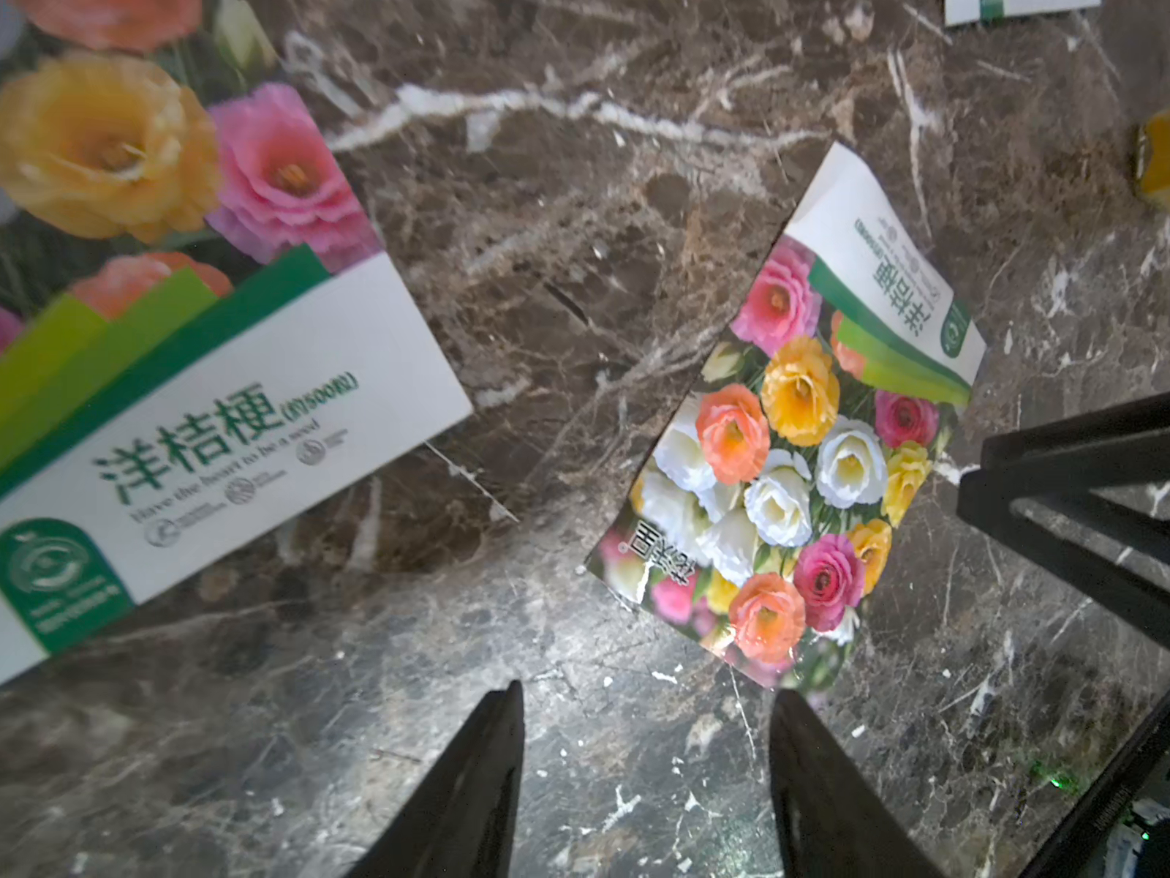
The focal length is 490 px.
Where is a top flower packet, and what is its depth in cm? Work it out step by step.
Position in the image: (746, 541)
Edges: (698, 641), (924, 260)
Apparent span = √((924 − 698)² + (641 − 260)²) = 443 px
Real span ≈ 17.0 cm
Depth = focal length × real span ÷ apparent span = 490 × 17.0 ÷ 443 = 18.8 cm
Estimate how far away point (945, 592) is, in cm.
22.5
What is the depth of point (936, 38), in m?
0.205
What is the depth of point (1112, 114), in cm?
26.0
